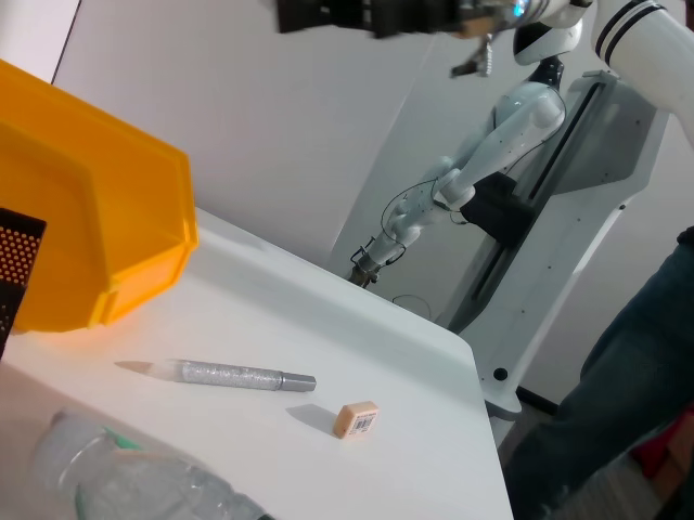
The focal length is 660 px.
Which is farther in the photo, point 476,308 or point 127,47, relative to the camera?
point 476,308

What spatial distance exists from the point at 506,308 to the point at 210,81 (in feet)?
4.70

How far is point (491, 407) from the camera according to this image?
2.02 meters

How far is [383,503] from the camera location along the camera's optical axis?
417 mm

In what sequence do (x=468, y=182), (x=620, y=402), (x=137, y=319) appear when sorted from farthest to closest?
1. (x=468, y=182)
2. (x=620, y=402)
3. (x=137, y=319)

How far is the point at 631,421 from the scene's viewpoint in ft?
4.36

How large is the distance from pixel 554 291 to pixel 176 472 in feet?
6.04

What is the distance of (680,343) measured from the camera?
4.103 feet

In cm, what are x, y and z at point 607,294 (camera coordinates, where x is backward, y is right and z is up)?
(-260.6, 105.1, -12.3)

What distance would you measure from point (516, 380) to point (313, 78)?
1.52 m

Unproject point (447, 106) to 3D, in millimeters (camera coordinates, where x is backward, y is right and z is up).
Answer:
(-2267, 370, 535)

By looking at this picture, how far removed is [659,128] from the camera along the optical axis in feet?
6.03

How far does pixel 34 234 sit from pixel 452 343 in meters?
0.55

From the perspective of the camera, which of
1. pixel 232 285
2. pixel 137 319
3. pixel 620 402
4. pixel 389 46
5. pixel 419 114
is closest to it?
pixel 137 319

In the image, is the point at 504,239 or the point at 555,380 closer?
the point at 504,239

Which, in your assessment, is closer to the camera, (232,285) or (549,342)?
(232,285)

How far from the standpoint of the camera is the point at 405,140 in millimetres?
2312

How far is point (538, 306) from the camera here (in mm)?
1993

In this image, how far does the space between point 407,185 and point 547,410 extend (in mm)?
1186

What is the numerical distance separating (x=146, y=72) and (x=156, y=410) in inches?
21.27

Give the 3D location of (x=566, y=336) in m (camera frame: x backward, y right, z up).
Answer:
(-2.670, 0.914, -0.296)

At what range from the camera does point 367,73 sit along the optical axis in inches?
31.59

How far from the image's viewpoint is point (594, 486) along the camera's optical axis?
7.937 feet
